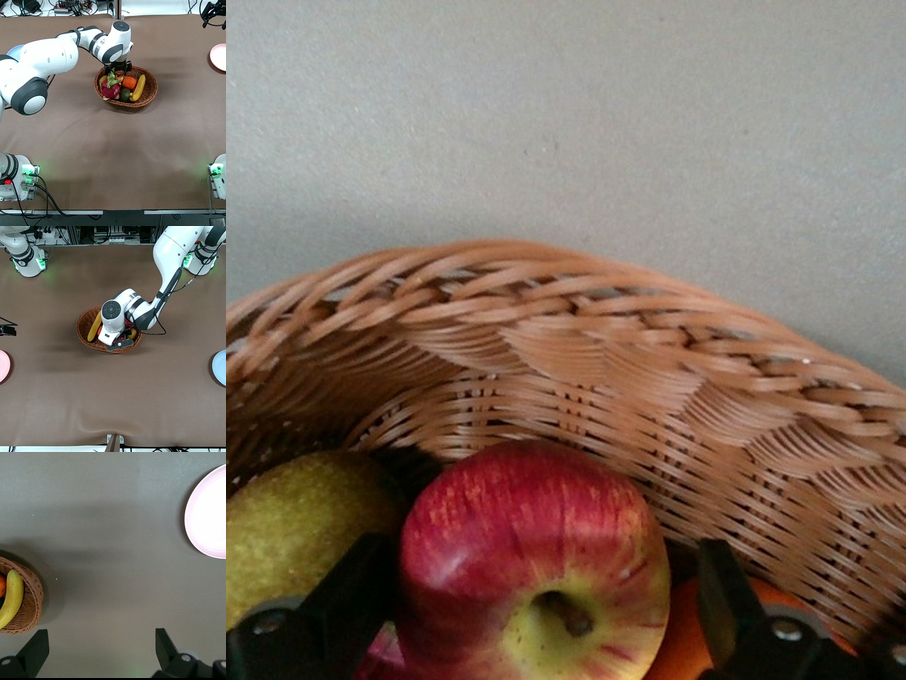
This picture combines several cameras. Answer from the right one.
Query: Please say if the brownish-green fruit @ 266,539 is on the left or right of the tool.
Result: Left
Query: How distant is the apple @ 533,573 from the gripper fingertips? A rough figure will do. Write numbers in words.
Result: Forty-one millimetres
